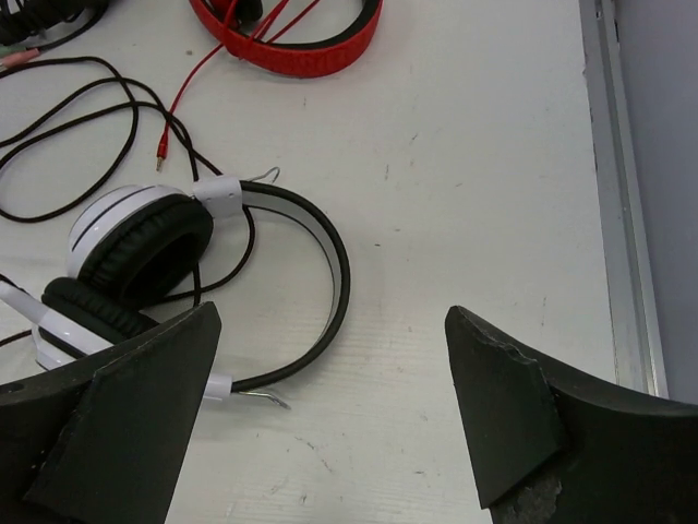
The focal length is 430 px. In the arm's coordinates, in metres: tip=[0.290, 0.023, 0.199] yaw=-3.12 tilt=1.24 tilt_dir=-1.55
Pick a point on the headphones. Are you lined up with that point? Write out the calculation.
Headphones: at (142, 237)
Where the gripper would land, going straight down: (337, 375)
Error right in the picture ≈ -0.118 m
Error up in the picture ≈ 0.069 m
Picture right, in the arm's axes = (cos(yaw), sin(yaw)) = (cos(-3.12), sin(-3.12)) = (-1.000, -0.022)
Picture up, in the arm's axes = (-sin(yaw), cos(yaw)) = (0.022, -1.000)
Move = error right × picture right + error up × picture up = -0.118 × (-1.000, -0.022) + 0.069 × (0.022, -1.000) = (0.120, -0.066) m
New position = tip + move = (0.290, 0.023) + (0.120, -0.066) = (0.410, -0.043) m
Length of the move = √(0.120² + (-0.066)²) = 0.137 m
Lined up (within 0.02 m)? 0.137 ≥ 0.02, so no
